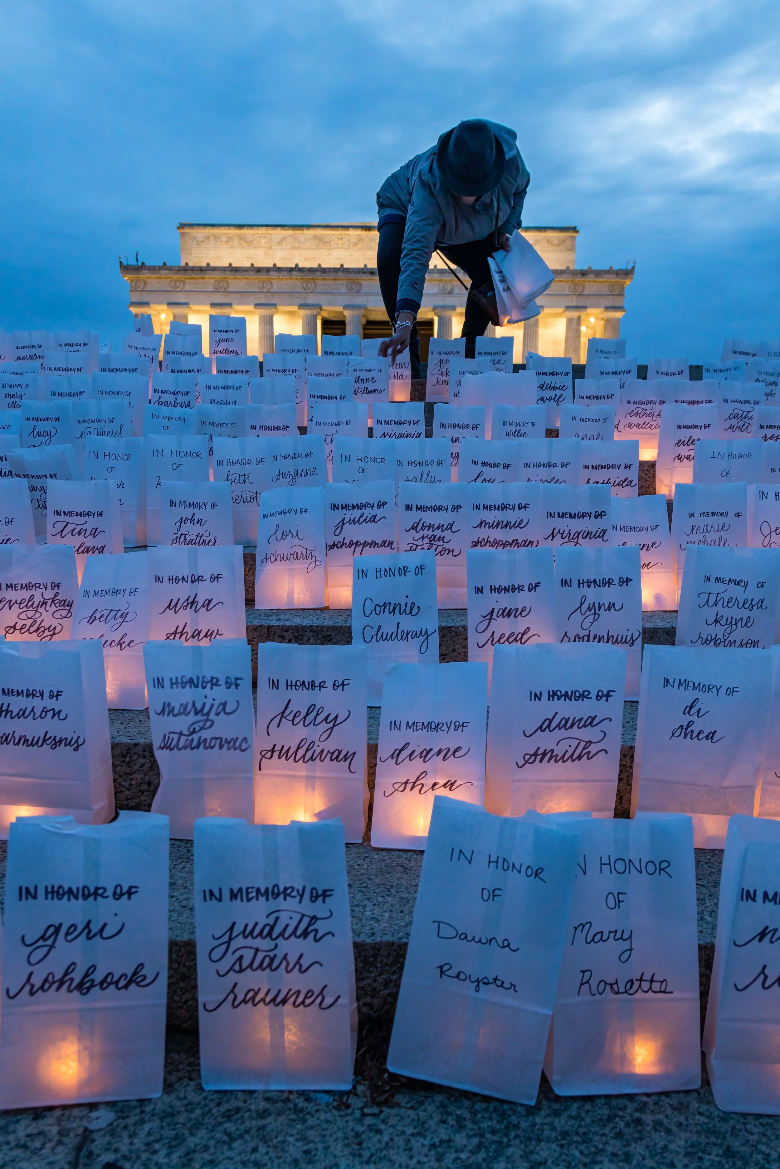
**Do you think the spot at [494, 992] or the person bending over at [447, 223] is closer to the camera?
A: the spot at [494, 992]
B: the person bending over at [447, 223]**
A

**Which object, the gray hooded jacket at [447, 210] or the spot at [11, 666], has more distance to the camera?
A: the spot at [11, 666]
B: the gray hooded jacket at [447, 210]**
B

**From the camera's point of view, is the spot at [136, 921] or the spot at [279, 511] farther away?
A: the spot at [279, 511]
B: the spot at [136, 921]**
A

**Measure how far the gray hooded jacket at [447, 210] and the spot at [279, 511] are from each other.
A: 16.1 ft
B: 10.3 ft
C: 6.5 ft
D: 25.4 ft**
C

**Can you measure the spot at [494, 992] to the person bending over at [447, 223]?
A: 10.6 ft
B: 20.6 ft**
A

